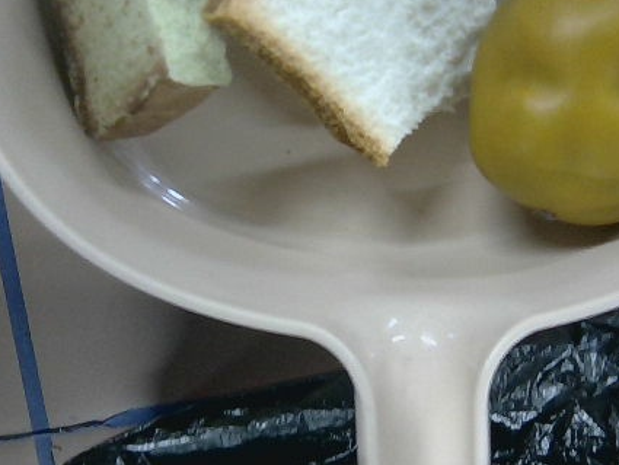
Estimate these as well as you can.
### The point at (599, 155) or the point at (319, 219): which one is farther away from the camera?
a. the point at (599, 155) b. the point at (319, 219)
b

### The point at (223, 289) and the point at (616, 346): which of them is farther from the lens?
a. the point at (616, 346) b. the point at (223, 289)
a

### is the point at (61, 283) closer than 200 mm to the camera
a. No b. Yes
a

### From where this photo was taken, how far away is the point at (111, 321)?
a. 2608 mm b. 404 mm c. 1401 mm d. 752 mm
b

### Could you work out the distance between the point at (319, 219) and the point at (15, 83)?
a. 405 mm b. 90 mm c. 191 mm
b

